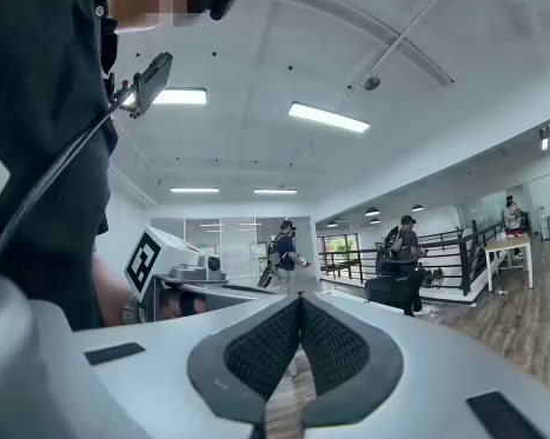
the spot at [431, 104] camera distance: 1.92m
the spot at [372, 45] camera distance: 1.43m
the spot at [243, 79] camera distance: 2.15m
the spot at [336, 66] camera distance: 1.87m
